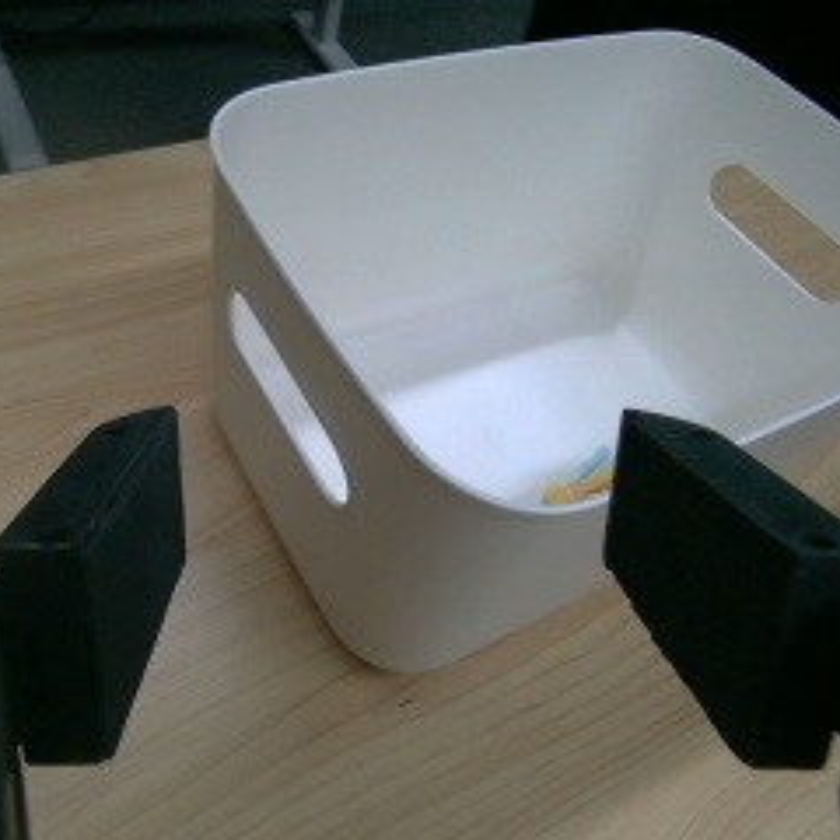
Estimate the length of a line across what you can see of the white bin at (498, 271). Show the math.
True size ~ 28.3 cm
Edges: (235, 445), (822, 110)
Size in the image = sqrt((822 - 235)**2 + (445 - 110)**2) = 676 px
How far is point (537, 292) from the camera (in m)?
0.43
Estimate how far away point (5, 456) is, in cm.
32.7
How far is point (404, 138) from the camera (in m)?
0.31
